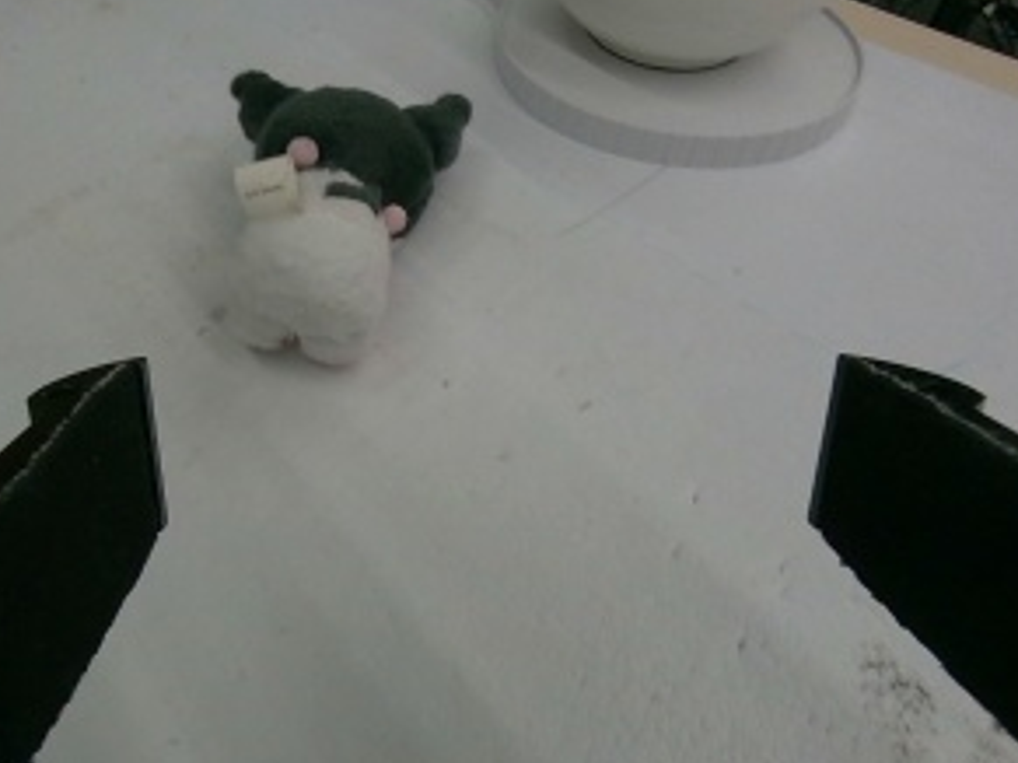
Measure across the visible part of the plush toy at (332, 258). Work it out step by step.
Real size ≈ 9.4 cm
Edges: (320, 362), (352, 87)
Apparent size = √((352 - 320)² + (362 - 87)²) = 277 px
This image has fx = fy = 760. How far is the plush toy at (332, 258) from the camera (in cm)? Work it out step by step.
Depth = focal length · real size / apparent size = 760 · 9.4 / 277 = 25.8 cm
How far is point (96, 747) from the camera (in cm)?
17.7
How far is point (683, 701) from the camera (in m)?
0.184
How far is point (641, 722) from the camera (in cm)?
18.1
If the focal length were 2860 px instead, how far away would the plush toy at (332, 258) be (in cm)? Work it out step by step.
Depth = focal length · real size / apparent size = 2860 · 9.4 / 277 = 97.1 cm
